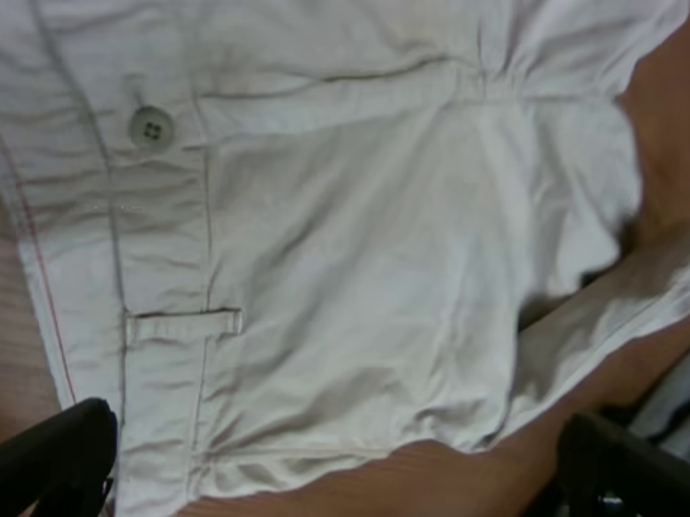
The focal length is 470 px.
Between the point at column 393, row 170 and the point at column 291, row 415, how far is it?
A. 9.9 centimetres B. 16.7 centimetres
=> B. 16.7 centimetres
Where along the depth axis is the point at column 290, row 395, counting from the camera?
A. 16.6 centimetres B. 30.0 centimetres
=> B. 30.0 centimetres
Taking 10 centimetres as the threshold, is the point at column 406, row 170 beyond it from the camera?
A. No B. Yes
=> B. Yes
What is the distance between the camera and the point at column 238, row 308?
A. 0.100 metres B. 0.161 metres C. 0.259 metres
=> C. 0.259 metres
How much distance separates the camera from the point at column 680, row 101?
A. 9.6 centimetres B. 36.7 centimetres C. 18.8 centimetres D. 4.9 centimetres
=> B. 36.7 centimetres
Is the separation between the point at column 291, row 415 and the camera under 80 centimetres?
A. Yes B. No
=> A. Yes
